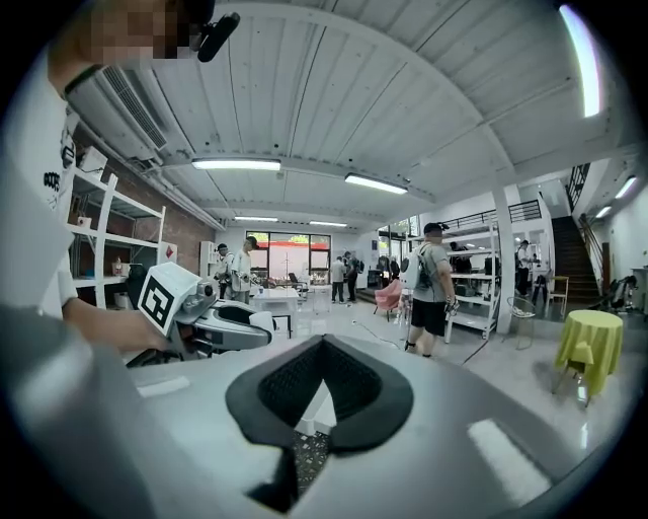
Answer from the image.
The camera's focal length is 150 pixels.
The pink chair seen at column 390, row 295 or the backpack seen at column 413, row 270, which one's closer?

The backpack

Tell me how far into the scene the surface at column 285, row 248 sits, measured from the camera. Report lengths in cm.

Approx. 454.0 centimetres

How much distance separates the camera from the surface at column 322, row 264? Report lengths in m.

Approx. 4.755 metres

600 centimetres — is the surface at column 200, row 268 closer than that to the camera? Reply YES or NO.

YES

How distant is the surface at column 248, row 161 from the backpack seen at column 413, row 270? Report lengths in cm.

Approx. 228.9 centimetres

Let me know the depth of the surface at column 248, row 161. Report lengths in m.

Approx. 1.576 metres

